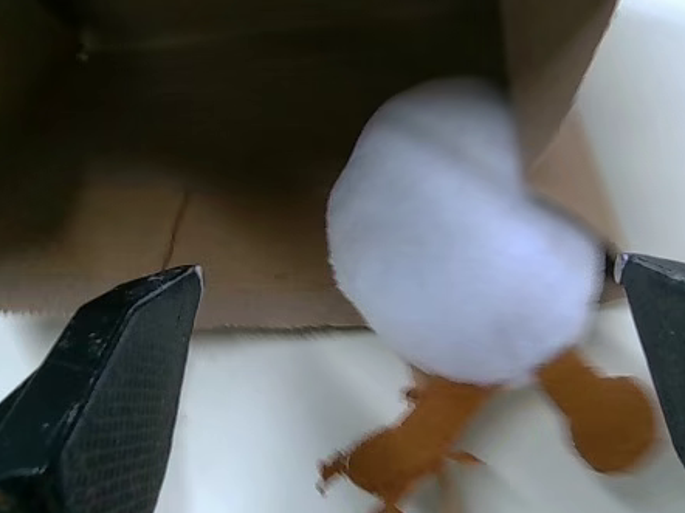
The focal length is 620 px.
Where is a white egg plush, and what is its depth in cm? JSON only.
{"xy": [473, 278], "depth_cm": 11.7}
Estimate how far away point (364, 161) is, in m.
0.138
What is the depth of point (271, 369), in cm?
15.8
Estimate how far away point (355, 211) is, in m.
0.135
